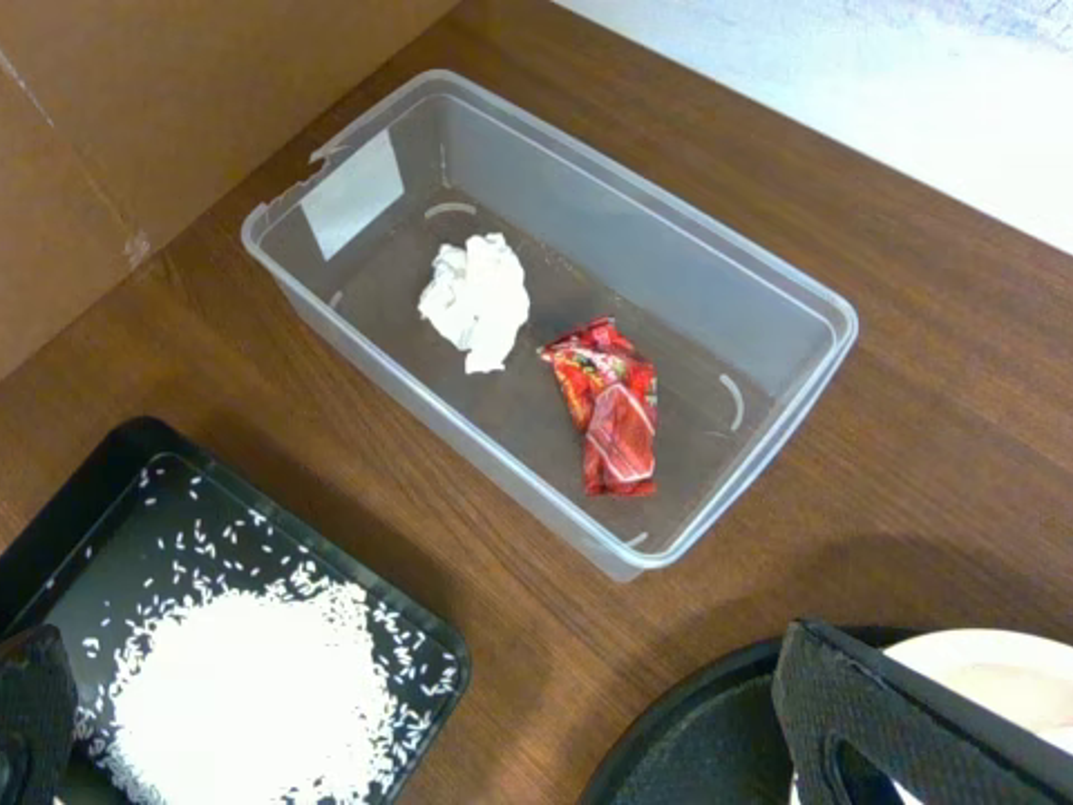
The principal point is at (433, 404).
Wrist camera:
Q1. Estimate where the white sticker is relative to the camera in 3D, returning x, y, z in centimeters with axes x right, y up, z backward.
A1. (-4.9, 14.9, -50.2)

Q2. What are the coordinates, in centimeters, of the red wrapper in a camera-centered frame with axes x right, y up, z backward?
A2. (10.5, 1.7, -44.9)

